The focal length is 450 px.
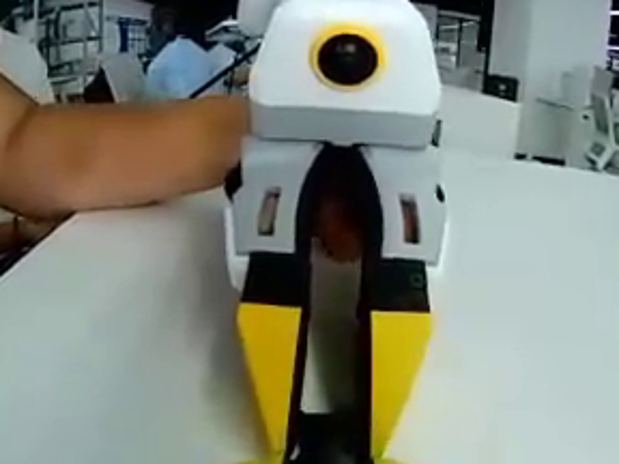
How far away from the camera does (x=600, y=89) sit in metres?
3.06

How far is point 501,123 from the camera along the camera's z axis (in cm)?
193.3

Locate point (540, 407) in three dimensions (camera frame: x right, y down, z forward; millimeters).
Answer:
(88, 65, 147)

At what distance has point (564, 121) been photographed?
3.80 m

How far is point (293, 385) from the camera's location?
137 mm

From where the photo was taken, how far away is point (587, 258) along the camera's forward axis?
0.932 feet

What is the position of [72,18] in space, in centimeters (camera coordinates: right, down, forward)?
(-297.4, -273.9, 470.5)

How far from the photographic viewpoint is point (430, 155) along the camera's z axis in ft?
0.61

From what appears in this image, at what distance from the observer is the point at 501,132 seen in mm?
1946

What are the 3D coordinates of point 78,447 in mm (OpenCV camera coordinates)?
(-77, 69, 123)

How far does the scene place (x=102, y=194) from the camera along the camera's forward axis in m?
0.32

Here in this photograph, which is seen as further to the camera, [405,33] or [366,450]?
[405,33]

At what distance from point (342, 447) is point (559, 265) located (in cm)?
21.7

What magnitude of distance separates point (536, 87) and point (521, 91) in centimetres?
17.2

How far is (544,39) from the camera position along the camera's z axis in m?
3.88

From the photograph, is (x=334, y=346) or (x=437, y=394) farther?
(x=334, y=346)

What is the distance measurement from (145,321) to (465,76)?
5786mm

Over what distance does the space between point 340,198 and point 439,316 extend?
0.07 meters

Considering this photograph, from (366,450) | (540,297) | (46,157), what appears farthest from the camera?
(46,157)

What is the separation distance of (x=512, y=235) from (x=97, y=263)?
28.5cm

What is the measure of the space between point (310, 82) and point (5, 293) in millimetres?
196

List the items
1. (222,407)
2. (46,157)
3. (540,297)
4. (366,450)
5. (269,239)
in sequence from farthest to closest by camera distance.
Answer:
(46,157)
(540,297)
(269,239)
(222,407)
(366,450)

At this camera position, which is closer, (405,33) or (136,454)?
(136,454)
